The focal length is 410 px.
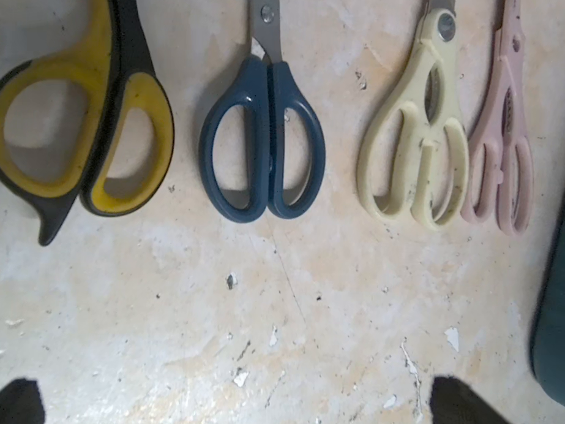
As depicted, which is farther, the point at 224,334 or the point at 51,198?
the point at 224,334

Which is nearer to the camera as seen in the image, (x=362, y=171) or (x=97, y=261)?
(x=97, y=261)

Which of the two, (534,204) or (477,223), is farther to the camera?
(534,204)

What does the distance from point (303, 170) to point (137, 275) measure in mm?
93

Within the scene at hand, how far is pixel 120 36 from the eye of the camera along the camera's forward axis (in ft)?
0.483

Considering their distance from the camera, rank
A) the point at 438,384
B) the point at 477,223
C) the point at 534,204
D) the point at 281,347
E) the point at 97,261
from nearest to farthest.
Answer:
the point at 438,384
the point at 97,261
the point at 281,347
the point at 477,223
the point at 534,204

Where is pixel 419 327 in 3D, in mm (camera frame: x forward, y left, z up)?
(275, -83, -66)

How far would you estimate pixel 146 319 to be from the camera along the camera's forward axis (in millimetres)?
177

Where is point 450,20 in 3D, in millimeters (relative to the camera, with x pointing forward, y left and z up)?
(243, -98, 106)

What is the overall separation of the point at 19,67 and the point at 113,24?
36 millimetres

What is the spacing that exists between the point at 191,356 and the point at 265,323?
39 mm

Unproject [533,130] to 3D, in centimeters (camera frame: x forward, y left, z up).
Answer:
(32.4, -18.6, 5.9)

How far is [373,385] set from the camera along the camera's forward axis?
0.848 ft

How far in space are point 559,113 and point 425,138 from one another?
17.2 cm

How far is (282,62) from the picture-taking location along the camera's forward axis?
187 mm

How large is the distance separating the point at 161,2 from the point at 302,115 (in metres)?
0.080

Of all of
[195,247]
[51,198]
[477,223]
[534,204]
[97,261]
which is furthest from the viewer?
[534,204]

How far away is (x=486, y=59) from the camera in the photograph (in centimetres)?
28.4

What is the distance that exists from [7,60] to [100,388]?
12.6cm

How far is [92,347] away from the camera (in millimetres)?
166

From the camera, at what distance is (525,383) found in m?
0.354

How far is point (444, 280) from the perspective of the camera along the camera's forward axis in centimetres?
28.5

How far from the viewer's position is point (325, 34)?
20.9cm
